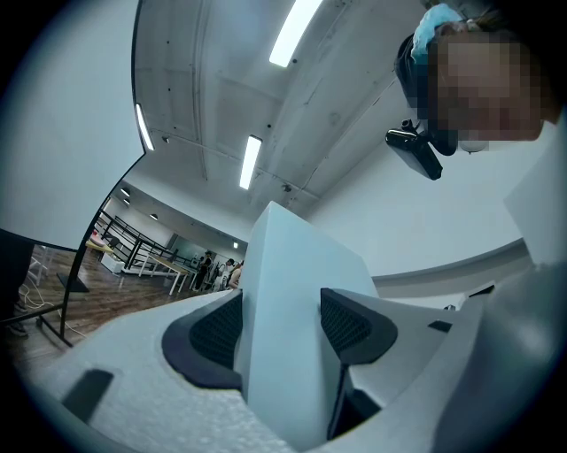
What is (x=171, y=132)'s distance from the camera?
96.25 inches

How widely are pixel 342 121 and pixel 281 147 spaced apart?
3.392 feet

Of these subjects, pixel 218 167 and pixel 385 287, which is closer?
pixel 385 287

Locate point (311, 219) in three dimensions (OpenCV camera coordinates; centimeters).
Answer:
(58.0, -8.4, 254.4)

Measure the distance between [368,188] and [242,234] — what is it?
296.9cm

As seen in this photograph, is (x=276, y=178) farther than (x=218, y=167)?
No

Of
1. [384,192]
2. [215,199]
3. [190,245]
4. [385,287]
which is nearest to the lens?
[385,287]

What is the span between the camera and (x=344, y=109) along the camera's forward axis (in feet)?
4.306

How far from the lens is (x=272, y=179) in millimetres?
2812

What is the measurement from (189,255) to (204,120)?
526.1 cm

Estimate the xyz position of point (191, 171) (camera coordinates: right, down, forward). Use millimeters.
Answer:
(-2715, -1616, 3487)

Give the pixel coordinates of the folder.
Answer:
(291, 291)

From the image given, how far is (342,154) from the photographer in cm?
172.2

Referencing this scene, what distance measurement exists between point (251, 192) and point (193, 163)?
1906 millimetres

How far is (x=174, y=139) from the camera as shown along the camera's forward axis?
2.577 metres

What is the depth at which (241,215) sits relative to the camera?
3607 mm

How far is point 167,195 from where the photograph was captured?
118.93 inches

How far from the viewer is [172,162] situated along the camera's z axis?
331.9 cm
